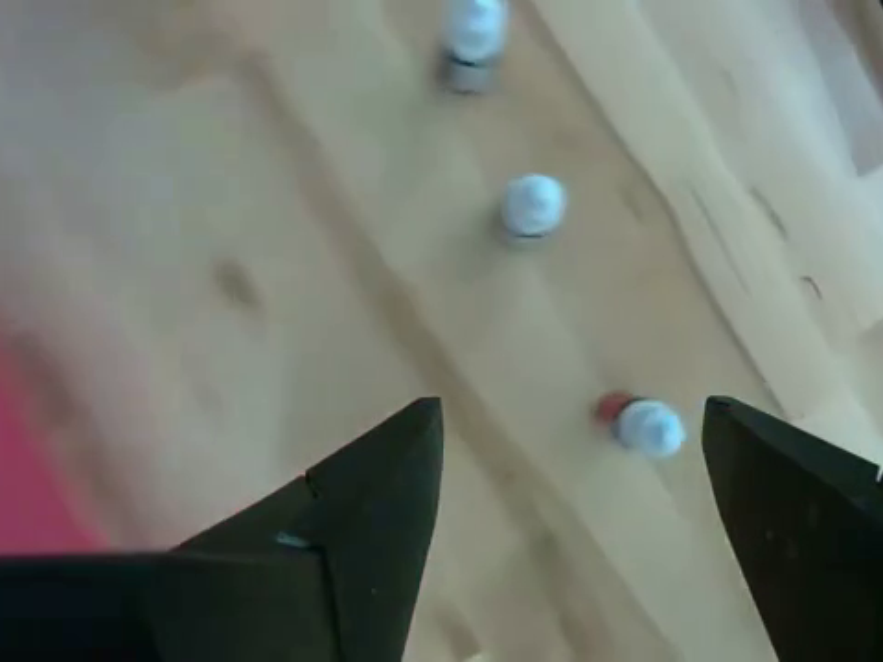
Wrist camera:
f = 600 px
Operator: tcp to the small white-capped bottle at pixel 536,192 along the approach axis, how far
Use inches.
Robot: Moving straight along its axis, the tool tip reaches the level of the small white-capped bottle at pixel 536,192 after 3.7in.
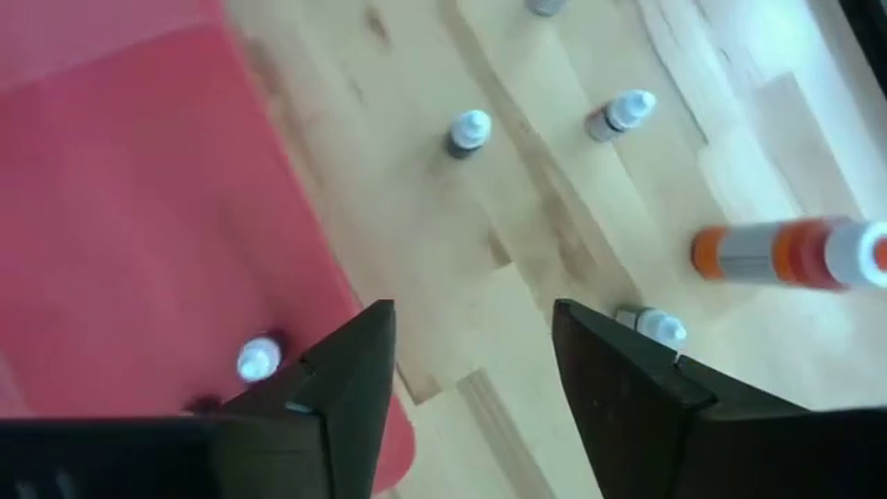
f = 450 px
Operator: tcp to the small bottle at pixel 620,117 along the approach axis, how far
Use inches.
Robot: Moving straight along its axis, the tool tip reaches the level of the small bottle at pixel 620,117 after 6.2in.
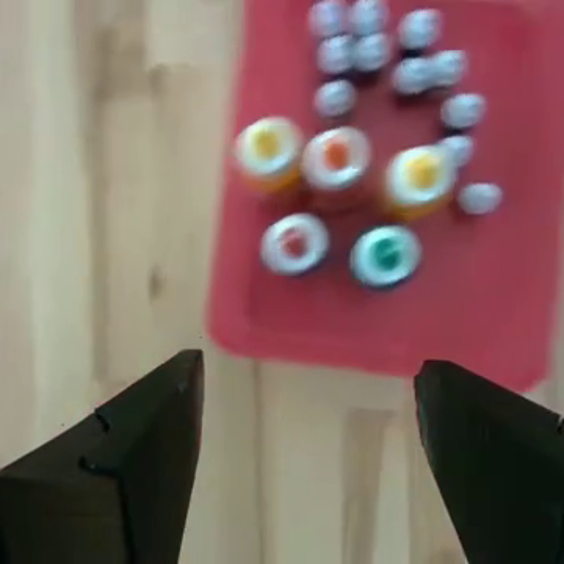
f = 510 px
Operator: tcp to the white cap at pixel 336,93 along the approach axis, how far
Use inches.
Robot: Moving straight along its axis, the tool tip reaches the level of the white cap at pixel 336,93 after 10.5in.
